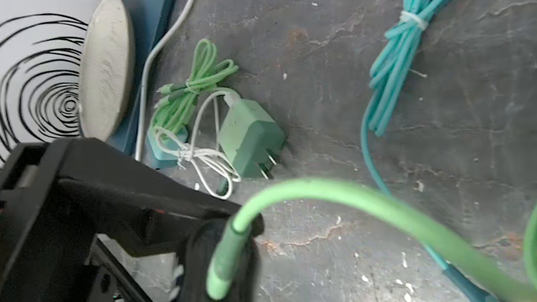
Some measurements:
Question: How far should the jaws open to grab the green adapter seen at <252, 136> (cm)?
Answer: My estimate is 5.1 cm.

